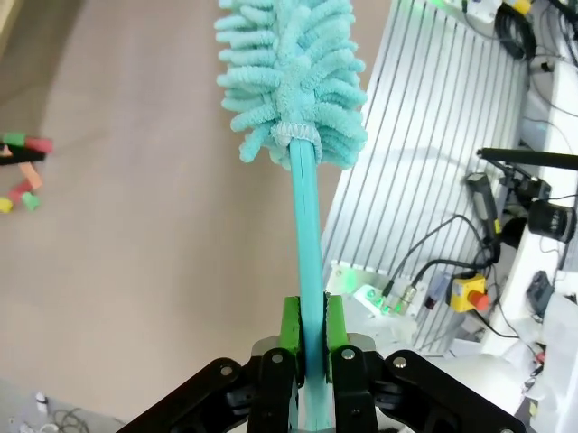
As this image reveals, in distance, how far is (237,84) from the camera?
0.416ft

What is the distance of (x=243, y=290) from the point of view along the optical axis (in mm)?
437

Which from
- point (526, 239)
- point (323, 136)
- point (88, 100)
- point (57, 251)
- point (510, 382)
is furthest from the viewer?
point (526, 239)

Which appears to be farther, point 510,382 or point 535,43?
point 535,43

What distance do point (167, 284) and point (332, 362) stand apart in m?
0.361

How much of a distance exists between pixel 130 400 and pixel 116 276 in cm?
22.1

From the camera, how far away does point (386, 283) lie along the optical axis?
0.637 metres

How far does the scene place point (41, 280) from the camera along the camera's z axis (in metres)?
0.362

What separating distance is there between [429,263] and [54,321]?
0.682m

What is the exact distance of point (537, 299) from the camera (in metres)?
0.628

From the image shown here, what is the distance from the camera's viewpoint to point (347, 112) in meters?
0.131

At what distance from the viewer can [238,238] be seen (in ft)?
1.382

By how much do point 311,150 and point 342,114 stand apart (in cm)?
2.1

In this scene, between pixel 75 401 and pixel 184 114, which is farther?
pixel 75 401

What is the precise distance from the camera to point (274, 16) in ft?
0.412

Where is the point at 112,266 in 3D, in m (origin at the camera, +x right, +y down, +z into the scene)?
(-0.237, 0.059, 0.386)

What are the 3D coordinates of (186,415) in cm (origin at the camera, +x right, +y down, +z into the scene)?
(-3.1, 5.6, 8.0)

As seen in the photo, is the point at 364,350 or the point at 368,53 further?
the point at 368,53

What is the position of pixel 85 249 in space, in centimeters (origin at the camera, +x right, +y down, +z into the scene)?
(-27.2, 3.6, 37.3)

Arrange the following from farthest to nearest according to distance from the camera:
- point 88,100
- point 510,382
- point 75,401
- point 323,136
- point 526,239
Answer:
point 526,239
point 75,401
point 88,100
point 510,382
point 323,136

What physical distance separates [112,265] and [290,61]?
1.234 feet

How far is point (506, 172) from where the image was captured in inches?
22.30

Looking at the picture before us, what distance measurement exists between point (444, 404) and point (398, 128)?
59.5cm
